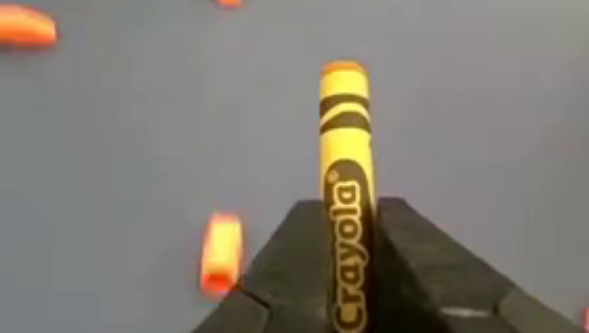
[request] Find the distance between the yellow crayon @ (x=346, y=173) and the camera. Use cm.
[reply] The yellow crayon @ (x=346, y=173) sits about 10.9 centimeters away.
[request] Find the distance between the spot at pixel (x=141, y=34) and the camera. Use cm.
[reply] The spot at pixel (x=141, y=34) sits about 25.0 centimeters away.
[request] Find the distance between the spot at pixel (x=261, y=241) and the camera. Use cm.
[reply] The spot at pixel (x=261, y=241) sits about 20.6 centimeters away.
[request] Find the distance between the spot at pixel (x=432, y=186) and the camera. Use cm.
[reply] The spot at pixel (x=432, y=186) sits about 22.8 centimeters away.
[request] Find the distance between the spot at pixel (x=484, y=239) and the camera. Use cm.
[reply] The spot at pixel (x=484, y=239) sits about 21.9 centimeters away.
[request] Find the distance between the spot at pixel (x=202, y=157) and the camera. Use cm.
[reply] The spot at pixel (x=202, y=157) sits about 22.1 centimeters away.
